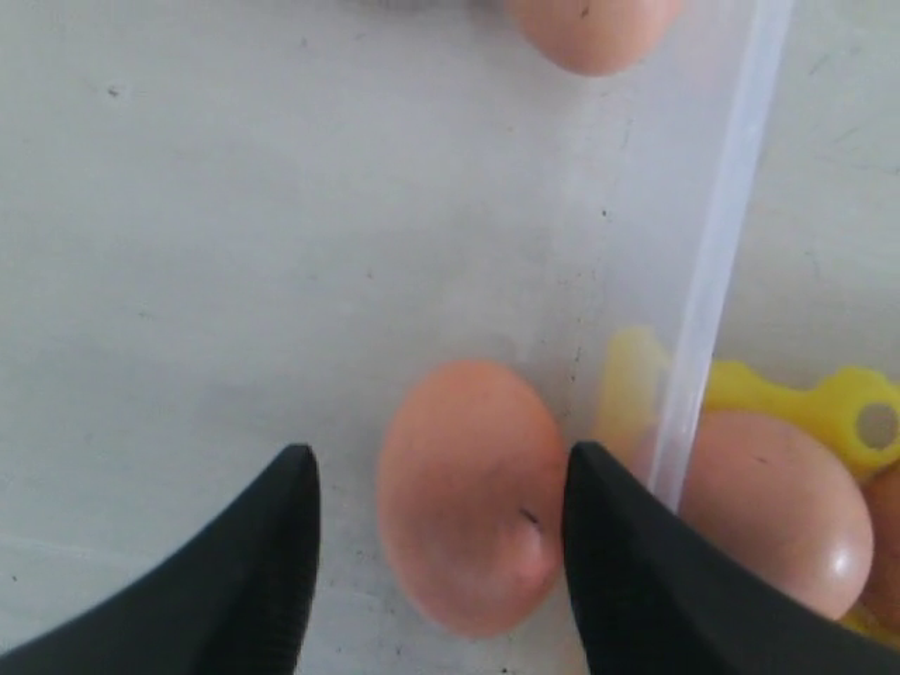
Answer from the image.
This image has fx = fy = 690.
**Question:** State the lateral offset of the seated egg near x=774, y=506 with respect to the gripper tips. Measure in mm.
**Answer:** Right 56mm

